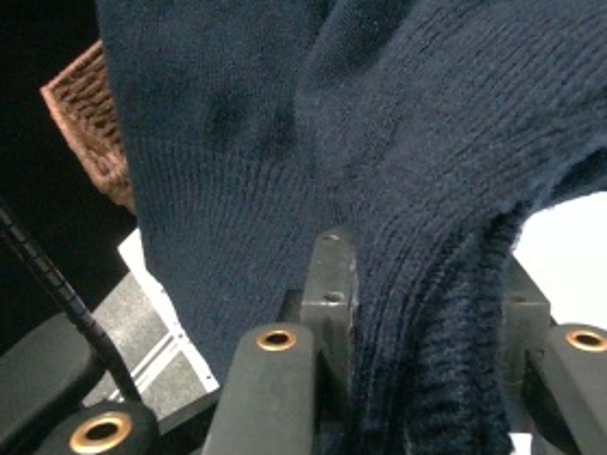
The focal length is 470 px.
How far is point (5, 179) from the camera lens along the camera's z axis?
113.3 cm

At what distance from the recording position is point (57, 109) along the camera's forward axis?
406mm

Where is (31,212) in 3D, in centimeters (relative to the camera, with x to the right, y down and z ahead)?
(-62.7, -3.5, 118.7)

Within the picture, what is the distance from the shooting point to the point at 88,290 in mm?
1335

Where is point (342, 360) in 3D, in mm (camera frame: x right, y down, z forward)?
(7, 22, 77)

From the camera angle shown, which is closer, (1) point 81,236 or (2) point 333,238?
(2) point 333,238

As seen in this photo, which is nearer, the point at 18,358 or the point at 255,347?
the point at 255,347

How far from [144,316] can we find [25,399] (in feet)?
3.676

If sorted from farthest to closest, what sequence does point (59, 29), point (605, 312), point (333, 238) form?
point (59, 29), point (605, 312), point (333, 238)

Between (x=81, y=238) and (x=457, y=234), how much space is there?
134.0cm

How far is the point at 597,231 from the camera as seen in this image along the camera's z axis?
0.726 ft

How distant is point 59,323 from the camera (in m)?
0.377

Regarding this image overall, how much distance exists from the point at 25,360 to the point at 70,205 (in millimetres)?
958

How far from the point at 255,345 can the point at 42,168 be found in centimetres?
125.6

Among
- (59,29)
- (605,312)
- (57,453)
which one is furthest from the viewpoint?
(59,29)

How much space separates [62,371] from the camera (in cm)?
33.8

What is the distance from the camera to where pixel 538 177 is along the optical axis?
71 mm

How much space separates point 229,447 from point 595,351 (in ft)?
0.167

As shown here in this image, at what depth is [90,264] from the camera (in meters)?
1.315

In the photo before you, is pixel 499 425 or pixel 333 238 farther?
pixel 333 238

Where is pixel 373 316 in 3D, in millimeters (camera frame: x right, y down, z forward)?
(12, 15, 77)

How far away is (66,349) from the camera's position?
35.0 cm

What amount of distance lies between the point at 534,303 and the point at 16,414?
0.358 m
